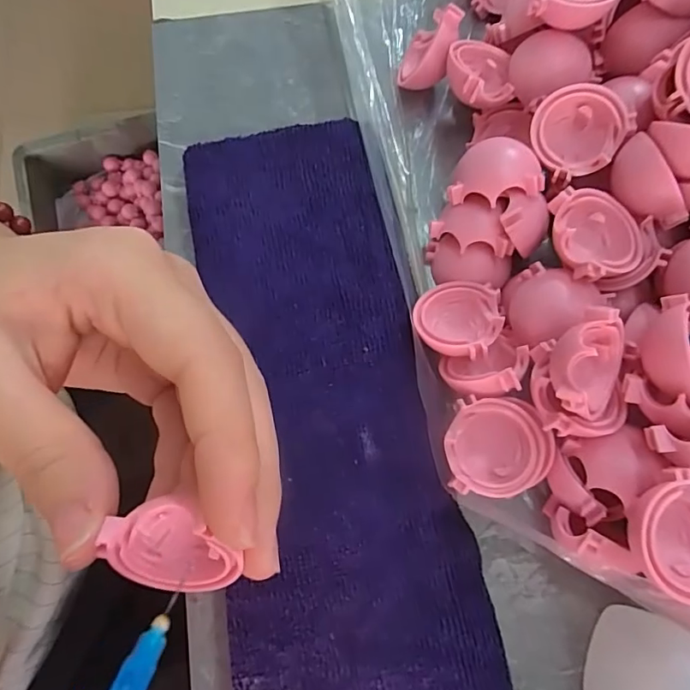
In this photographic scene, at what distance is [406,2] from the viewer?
0.216 m

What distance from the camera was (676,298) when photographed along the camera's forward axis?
142 mm

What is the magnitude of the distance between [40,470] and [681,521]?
0.165 m

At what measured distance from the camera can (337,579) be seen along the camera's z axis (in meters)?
0.160

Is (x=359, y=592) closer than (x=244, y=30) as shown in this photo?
Yes

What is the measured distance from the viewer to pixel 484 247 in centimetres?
17.3

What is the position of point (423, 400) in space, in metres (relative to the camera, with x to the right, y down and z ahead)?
(0.027, 0.019, 0.170)

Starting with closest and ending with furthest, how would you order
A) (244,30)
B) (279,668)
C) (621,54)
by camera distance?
(279,668) < (621,54) < (244,30)

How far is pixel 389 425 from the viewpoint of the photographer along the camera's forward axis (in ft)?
0.558

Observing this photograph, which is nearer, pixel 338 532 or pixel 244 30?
pixel 338 532

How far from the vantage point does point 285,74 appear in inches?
8.18

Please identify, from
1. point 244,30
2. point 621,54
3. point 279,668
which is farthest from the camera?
point 244,30

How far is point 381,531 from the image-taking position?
0.533 feet

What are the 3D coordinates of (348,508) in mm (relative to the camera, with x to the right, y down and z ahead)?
(1, 54, 164)

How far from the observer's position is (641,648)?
5.60 inches

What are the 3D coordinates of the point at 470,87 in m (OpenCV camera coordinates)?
(0.044, -0.090, 0.173)

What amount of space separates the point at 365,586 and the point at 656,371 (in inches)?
4.29

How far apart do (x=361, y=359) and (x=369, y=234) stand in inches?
1.88

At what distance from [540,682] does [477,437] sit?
82 mm

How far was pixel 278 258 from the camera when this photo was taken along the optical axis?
0.185m

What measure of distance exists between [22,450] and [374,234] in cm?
12.9

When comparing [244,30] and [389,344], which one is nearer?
[389,344]
